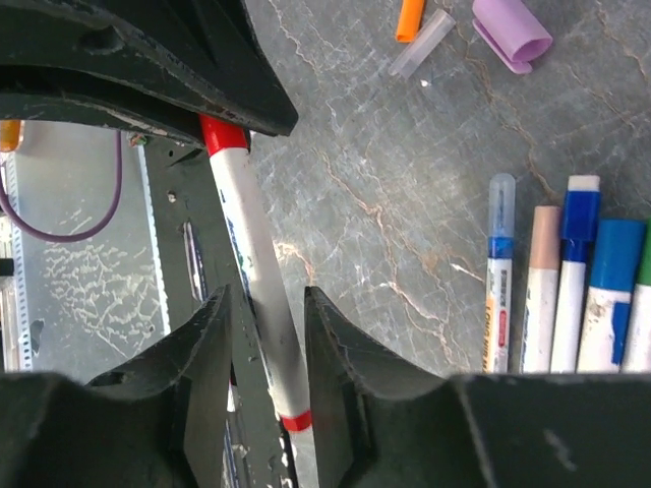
A ruler laid along the dark blue cap located at <615, 256> would read about 30 millimeters.
The dark blue cap located at <615, 256> and the orange cap located at <411, 27> are 167 millimeters apart.
The distance from the camera to the pink translucent cap located at <511, 29> is 212 millimeters.
